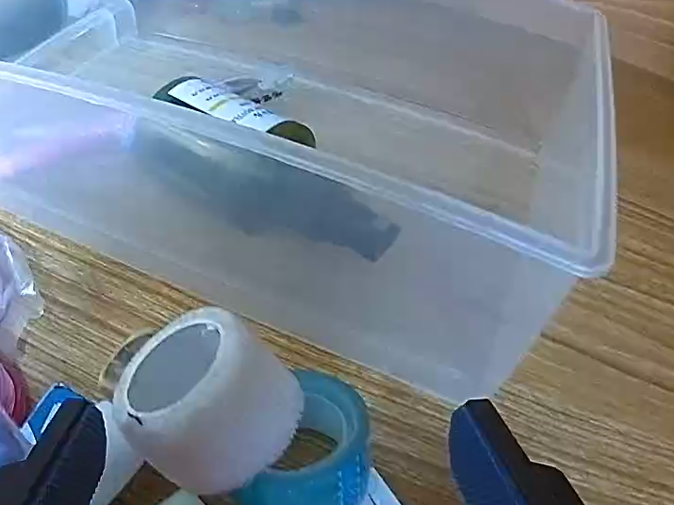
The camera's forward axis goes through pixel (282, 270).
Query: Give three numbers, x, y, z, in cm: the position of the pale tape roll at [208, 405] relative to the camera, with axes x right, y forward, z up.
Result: -1.3, 11.5, -2.8
